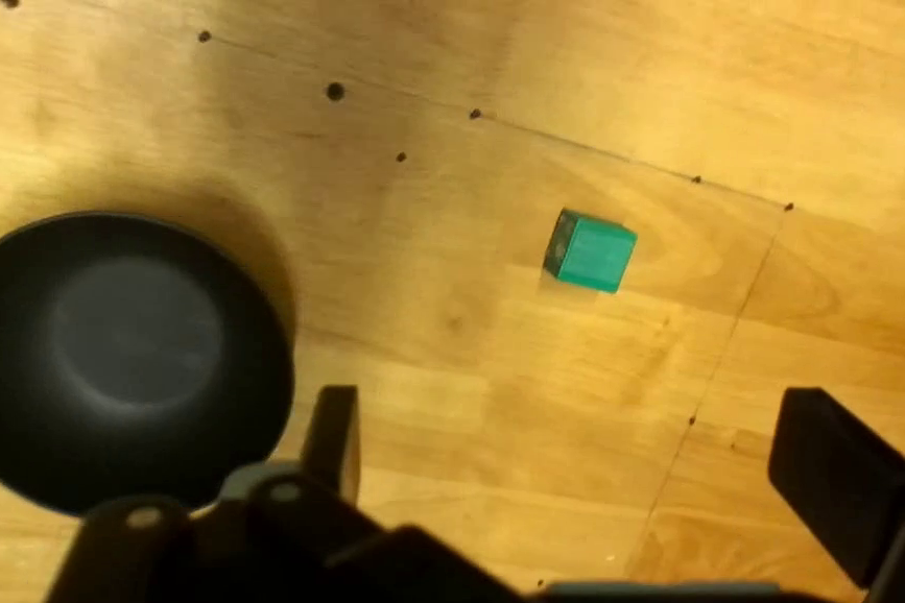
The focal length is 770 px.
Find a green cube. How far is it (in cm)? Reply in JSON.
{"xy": [599, 254], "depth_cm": 43.8}
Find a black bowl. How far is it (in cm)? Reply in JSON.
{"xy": [136, 339], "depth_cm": 43.0}
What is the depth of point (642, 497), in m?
0.52
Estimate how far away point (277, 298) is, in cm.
43.5
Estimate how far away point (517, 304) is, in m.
0.46
